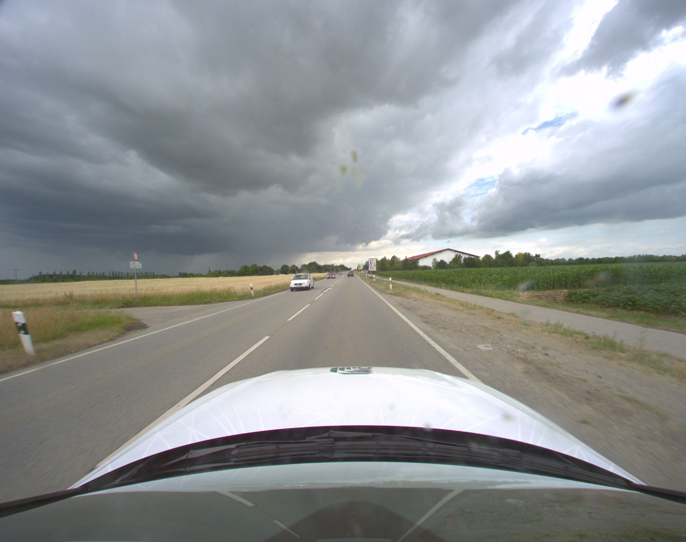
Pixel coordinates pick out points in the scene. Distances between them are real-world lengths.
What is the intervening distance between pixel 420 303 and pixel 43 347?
11259mm

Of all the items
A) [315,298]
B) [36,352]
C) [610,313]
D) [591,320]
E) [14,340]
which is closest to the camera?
[36,352]

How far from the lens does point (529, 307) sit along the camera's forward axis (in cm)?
1063

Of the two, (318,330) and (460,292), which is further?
(460,292)

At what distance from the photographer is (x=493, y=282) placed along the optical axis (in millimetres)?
17595

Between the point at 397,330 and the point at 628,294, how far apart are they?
8.97m

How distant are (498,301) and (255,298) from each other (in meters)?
14.3

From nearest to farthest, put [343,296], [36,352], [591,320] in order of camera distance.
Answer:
[36,352] < [591,320] < [343,296]

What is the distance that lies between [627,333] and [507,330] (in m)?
2.91

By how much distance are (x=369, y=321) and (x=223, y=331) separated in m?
4.12

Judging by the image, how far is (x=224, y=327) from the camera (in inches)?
294

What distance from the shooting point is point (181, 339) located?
6.34 metres

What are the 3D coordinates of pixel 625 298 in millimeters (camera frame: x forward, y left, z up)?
(8959, -9699, -1003)

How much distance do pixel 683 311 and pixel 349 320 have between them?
974 cm

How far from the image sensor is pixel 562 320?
25.8ft

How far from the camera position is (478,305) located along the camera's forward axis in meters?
10.3

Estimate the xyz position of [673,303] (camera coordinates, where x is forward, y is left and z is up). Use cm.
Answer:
(764, -970, -99)

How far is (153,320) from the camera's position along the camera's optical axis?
983 centimetres

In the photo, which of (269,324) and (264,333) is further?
(269,324)

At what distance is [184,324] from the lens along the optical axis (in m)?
8.39

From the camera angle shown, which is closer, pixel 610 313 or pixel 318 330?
pixel 318 330

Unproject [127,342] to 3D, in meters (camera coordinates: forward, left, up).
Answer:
(6.31, 5.42, -1.77)

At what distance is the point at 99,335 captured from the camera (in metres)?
6.84
